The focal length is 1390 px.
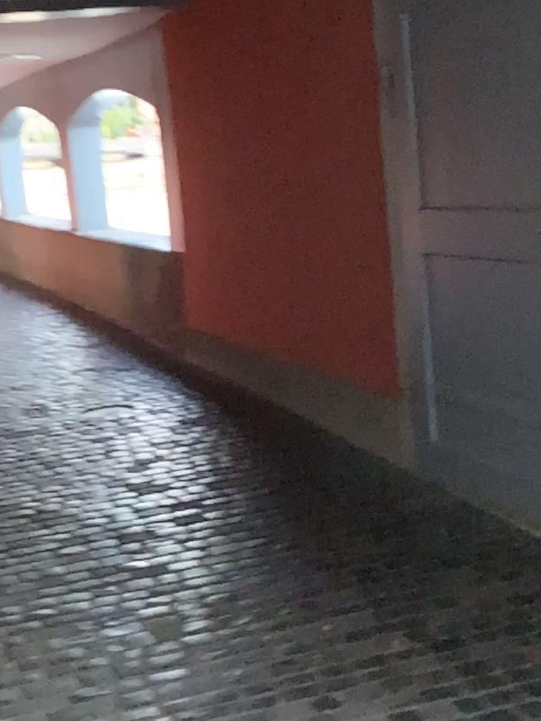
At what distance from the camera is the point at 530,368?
4462mm

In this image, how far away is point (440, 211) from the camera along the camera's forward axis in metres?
4.93

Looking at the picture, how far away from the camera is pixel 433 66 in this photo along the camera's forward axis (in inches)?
190

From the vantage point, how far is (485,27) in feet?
14.5

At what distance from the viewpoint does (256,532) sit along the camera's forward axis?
473 centimetres
